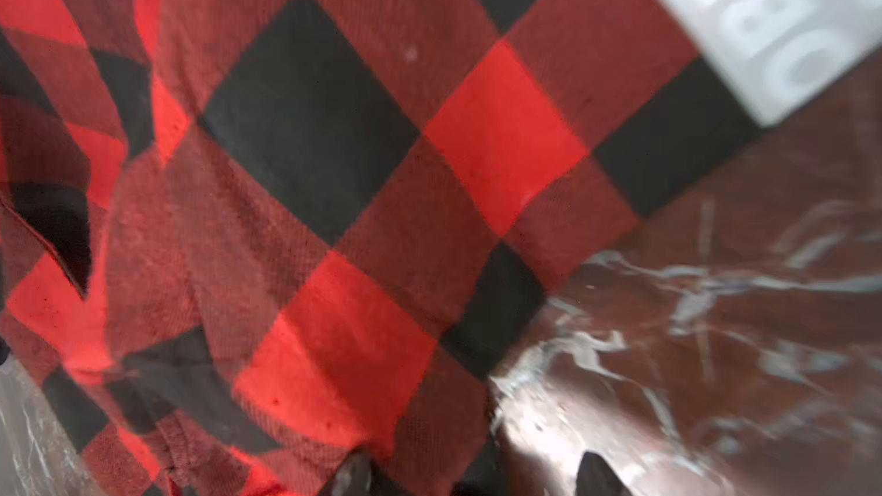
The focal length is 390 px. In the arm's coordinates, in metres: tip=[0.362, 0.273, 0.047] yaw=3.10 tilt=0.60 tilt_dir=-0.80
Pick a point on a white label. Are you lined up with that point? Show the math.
White label: at (800, 3)
Spot straight below the gripper: (512, 406)
Error right in the image ≈ 0.068 m
Error up in the image ≈ 0.101 m
Image right, in the arm's axes = (cos(yaw), sin(yaw)) = (cos(3.10), sin(3.10)) = (-0.999, 0.042)
Image up, in the arm's axes = (-sin(yaw), cos(yaw)) = (-0.042, -0.999)
Move = error right · image right + error up · image up = 0.068 · (-0.999, 0.042) + 0.101 · (-0.042, -0.999) = (-0.072, -0.098) m
Target = tip + move = (0.362, 0.273) + (-0.072, -0.098) = (0.290, 0.175) m
Distance to move = √((-0.072)² + (-0.098)²) = 0.122 m
Lined up (within 0.02 m)? 0.122 ≥ 0.02, so no
